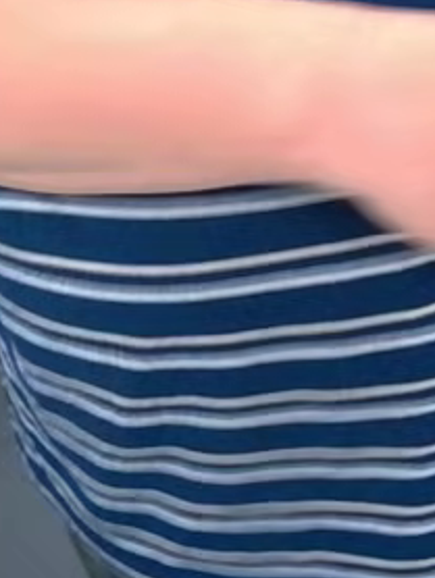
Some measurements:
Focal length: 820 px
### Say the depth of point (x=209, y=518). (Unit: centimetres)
43.0 cm

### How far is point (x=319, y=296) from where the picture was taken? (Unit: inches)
13.7 in

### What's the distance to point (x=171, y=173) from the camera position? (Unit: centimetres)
26.4 cm

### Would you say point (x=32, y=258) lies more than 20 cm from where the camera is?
Yes

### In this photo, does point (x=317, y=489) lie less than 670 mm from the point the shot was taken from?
Yes

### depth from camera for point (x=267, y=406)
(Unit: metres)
0.381 m

